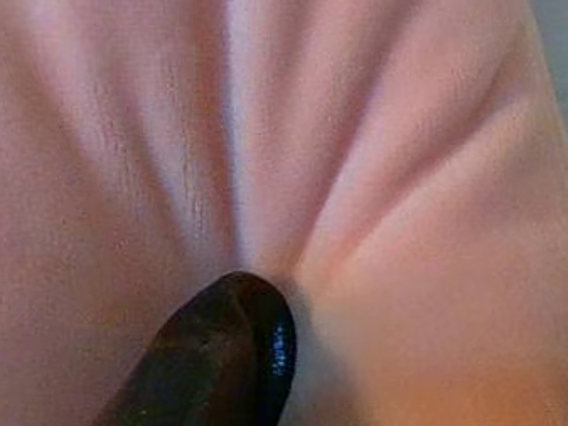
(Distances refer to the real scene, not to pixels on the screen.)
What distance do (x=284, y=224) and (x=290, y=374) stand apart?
21 mm

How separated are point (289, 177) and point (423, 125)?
0.020 meters

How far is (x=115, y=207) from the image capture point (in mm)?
95

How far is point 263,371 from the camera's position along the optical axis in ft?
0.289

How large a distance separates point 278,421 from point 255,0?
0.056 meters

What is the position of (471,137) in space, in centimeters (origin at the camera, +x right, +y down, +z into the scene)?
(2.6, -1.1, 9.5)

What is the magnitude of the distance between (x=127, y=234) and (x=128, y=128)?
0.046 ft

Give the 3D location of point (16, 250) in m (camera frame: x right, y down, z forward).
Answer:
(-0.032, 0.005, 0.088)

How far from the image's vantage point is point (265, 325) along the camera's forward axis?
9.0 centimetres

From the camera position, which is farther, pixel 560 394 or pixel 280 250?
pixel 280 250

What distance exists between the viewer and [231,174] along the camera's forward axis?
9.9cm

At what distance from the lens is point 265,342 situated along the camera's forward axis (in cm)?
8.9

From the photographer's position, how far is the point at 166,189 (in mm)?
98

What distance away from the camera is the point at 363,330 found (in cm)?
9.0

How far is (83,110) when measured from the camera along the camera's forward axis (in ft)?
0.308

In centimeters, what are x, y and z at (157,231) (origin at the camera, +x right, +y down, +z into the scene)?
(-1.7, 0.3, 9.8)

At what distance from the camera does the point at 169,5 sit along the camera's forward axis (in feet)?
0.312

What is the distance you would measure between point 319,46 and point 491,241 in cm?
3.6
